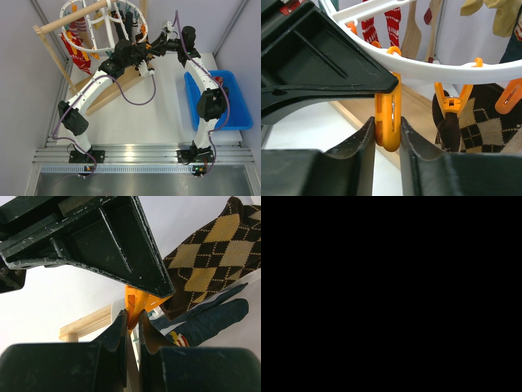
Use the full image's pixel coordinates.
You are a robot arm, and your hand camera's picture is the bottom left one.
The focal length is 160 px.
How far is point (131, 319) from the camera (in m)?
0.137
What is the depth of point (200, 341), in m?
0.386
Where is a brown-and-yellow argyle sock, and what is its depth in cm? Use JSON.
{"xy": [204, 265], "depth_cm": 20.7}
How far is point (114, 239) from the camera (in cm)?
10.8
